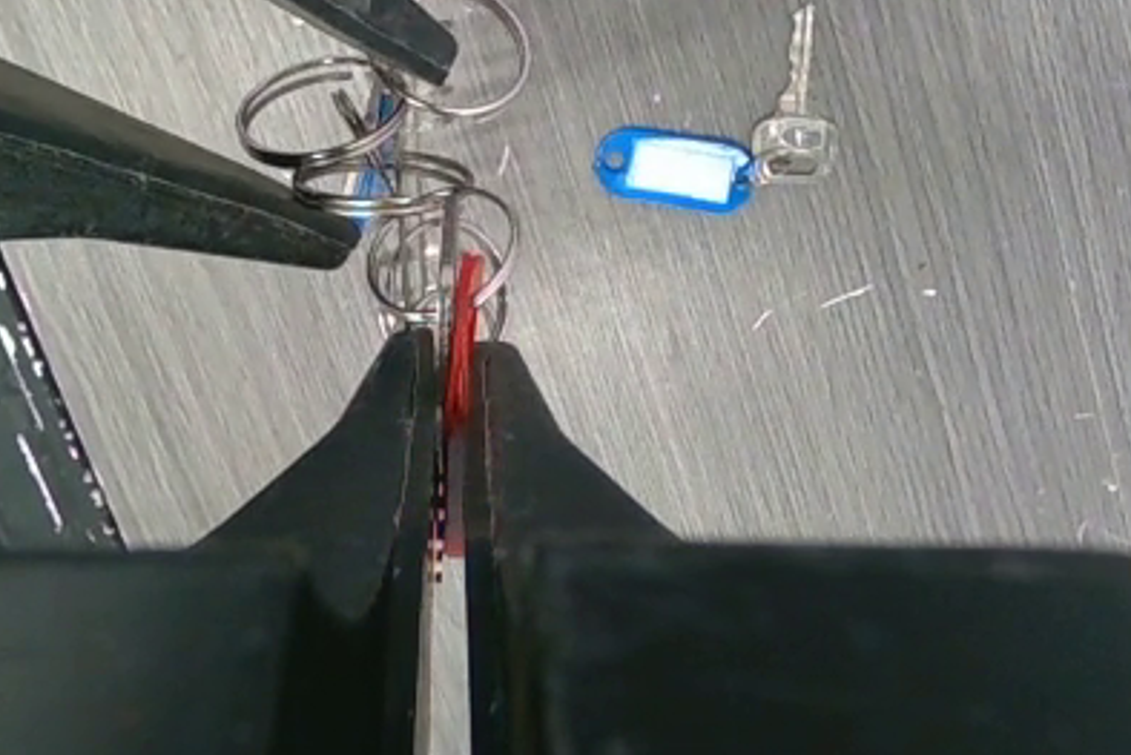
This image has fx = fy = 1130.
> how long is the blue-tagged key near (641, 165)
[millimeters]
It's about 48 millimeters long.
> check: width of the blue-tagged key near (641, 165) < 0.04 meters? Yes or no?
Yes.
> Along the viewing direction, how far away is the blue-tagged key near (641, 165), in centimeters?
It's roughly 34.7 centimeters from the lens.
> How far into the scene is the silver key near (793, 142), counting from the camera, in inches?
Close to 13.4 inches.
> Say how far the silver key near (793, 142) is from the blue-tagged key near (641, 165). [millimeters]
Around 46 millimeters, point to point.
